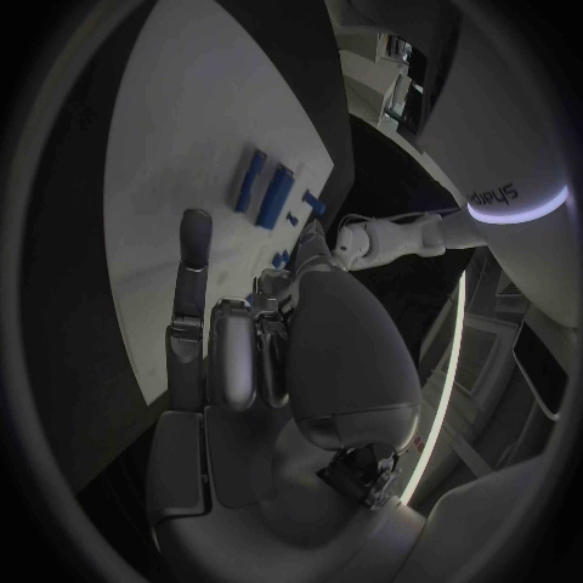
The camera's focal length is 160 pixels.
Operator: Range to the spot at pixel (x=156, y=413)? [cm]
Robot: 23.6 centimetres.
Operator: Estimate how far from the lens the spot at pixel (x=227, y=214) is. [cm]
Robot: 16.3 centimetres.
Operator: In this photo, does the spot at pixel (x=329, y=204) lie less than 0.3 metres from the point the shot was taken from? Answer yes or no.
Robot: No.
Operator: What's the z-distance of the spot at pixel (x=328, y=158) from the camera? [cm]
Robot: 29.1 centimetres.
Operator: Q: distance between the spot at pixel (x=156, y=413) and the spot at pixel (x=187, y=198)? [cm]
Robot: 35.0 centimetres.
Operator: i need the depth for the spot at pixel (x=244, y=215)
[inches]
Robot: 7.4 inches.
